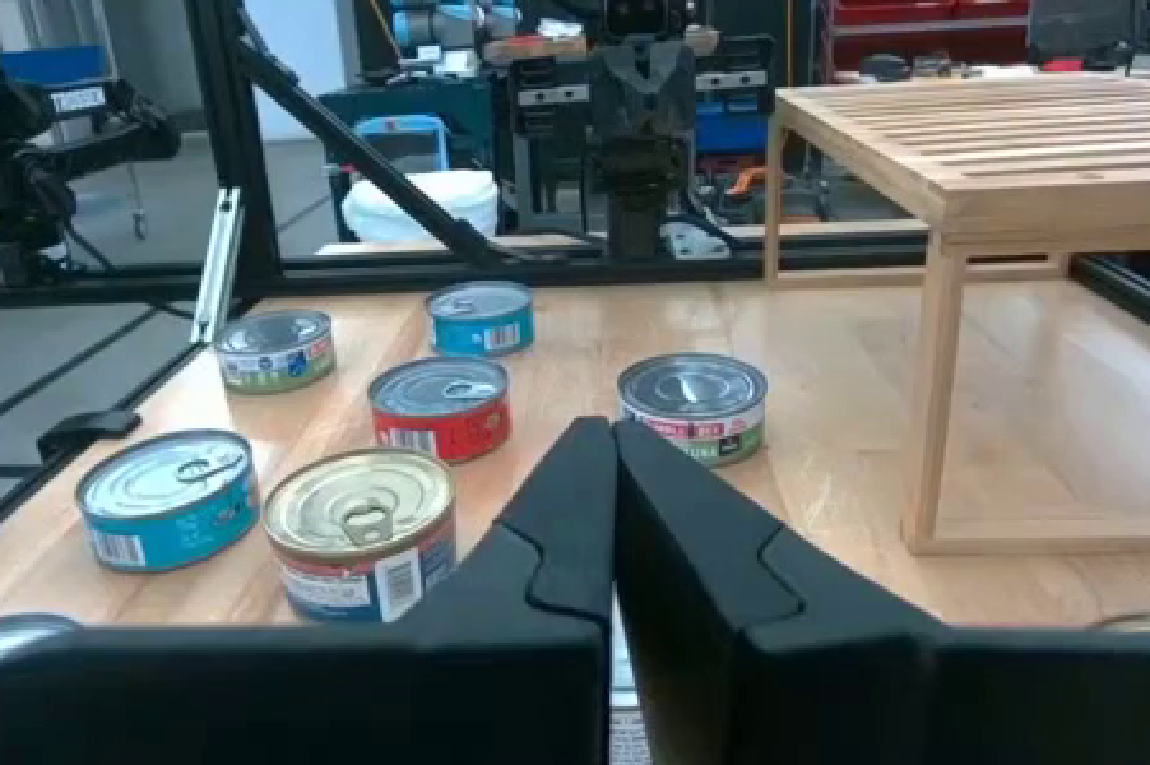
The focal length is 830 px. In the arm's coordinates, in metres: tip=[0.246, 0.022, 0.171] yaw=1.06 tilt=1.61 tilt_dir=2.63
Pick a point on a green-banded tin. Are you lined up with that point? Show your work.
Green-banded tin: pixel (694, 393)
Going straight down, the gripper lands: below the picture
Error right in the picture ≈ 0.064 m
Error up in the picture ≈ 0.333 m
Picture right, in the arm's axes = (cos(yaw), sin(yaw)) = (cos(1.06), sin(1.06)) = (0.489, 0.872)
Picture up, in the arm's axes = (-sin(yaw), cos(yaw)) = (-0.872, 0.489)
Move = error right × picture right + error up × picture up = 0.064 × (0.489, 0.872) + 0.333 × (-0.872, 0.489) = (-0.259, 0.219) m
Goal = tip + move = (0.246, 0.022) + (-0.259, 0.219) = (-0.013, 0.241) m
Length of the move = √((-0.259)² + 0.219²) = 0.339 m
Lined up (within 0.02 m)? 0.339 ≥ 0.02, so no
